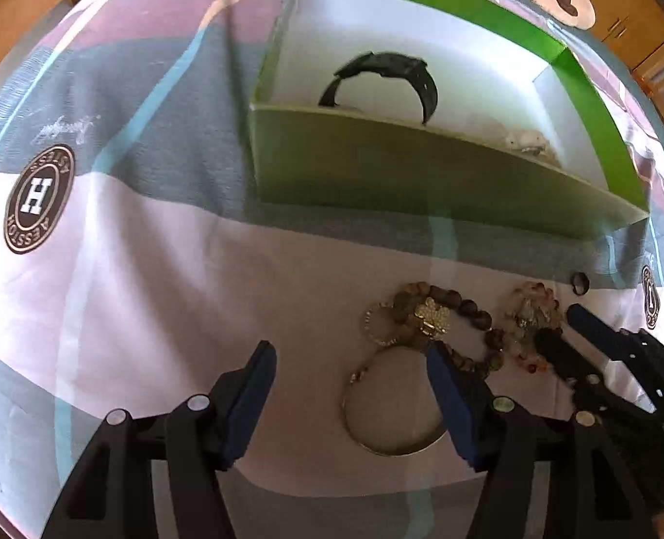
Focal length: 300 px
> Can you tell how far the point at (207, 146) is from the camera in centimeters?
The point at (207, 146) sits about 15.0 centimetres away.
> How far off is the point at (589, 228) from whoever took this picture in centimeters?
I'd estimate 16.1 centimetres.
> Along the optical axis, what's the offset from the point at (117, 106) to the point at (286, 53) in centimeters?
The gap is 3.2 centimetres.
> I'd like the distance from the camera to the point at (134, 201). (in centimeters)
I'd say 13.4 centimetres.
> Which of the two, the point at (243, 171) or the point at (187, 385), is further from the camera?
The point at (243, 171).
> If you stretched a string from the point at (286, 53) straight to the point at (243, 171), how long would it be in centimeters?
Straight line: 11.2 centimetres.
